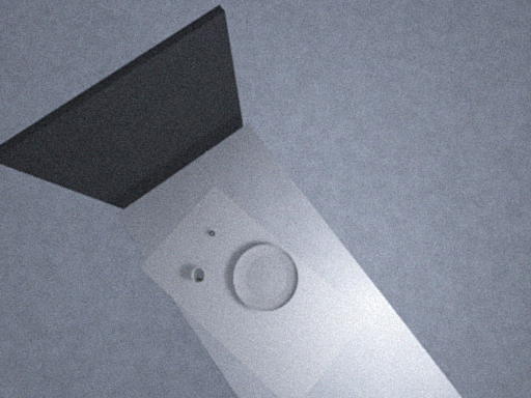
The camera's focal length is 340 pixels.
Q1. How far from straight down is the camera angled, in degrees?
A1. 10°

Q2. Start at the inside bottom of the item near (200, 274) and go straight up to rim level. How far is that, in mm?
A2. 19 millimetres

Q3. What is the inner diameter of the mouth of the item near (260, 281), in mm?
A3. 198 millimetres

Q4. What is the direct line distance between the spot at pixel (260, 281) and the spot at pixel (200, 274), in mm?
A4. 190 millimetres

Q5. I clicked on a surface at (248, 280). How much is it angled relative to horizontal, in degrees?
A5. 3°

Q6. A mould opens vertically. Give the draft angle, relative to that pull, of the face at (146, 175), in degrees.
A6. 0°

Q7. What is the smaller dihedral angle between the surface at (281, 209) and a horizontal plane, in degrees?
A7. 0°

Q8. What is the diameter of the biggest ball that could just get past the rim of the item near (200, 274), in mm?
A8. 39 millimetres

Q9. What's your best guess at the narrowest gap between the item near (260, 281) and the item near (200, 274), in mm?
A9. 84 millimetres

